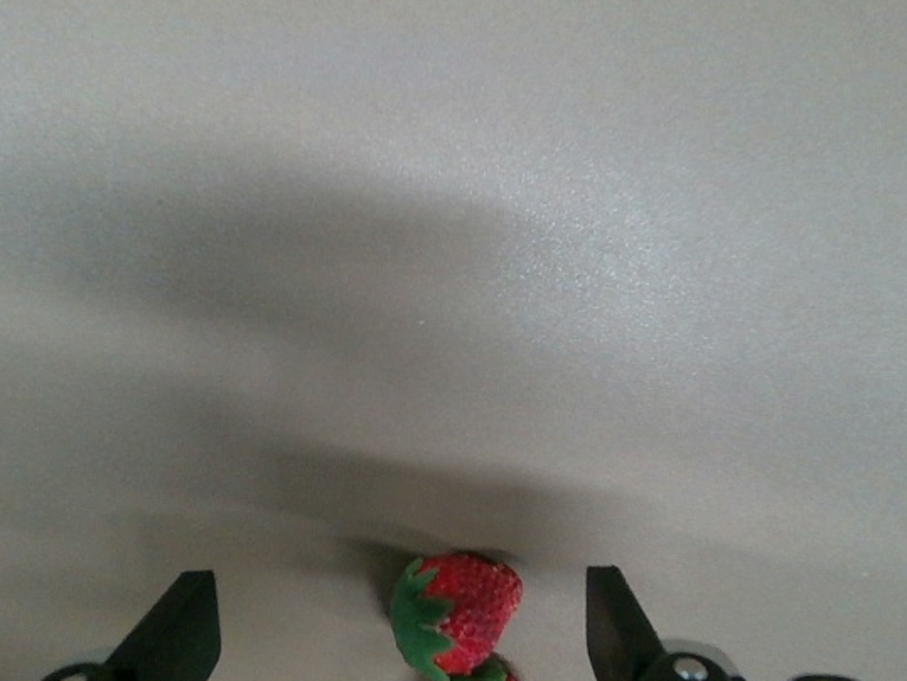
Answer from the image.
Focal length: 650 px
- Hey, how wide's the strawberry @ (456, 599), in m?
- Maybe 0.031 metres.
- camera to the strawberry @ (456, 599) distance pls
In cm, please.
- Estimated at 17.5 centimetres.
